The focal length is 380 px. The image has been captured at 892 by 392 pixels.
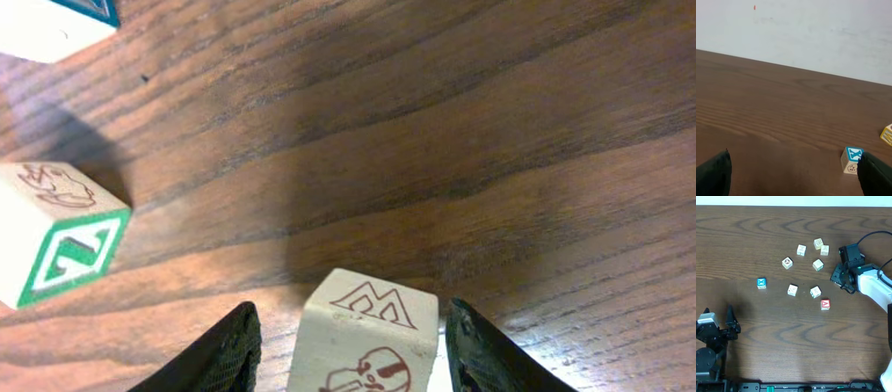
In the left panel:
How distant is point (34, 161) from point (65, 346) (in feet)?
0.23

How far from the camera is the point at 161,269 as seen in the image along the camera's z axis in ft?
0.42

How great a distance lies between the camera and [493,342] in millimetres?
71

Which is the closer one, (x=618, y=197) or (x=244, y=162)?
(x=618, y=197)

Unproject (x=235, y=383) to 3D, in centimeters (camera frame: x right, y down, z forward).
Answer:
(-2.4, 4.1, 8.0)

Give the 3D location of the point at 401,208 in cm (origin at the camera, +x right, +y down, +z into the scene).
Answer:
(1.5, 0.3, 10.8)

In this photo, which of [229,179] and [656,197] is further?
[229,179]

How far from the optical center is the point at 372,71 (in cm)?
10.6

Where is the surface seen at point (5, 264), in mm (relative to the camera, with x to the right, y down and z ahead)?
(-94, 19, 101)

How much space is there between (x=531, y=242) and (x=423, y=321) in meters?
0.04

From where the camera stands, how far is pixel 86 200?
115 millimetres

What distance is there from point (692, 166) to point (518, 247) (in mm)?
45

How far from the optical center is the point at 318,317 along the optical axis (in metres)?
0.08

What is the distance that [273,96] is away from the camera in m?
0.11

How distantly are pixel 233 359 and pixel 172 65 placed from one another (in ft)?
0.30

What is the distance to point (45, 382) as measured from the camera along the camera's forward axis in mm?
144

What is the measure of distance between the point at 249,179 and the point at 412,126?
0.05 meters

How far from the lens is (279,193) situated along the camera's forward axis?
116 mm

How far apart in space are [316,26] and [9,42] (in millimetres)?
90

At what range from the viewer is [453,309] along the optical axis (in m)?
0.09

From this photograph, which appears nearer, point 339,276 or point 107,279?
point 339,276
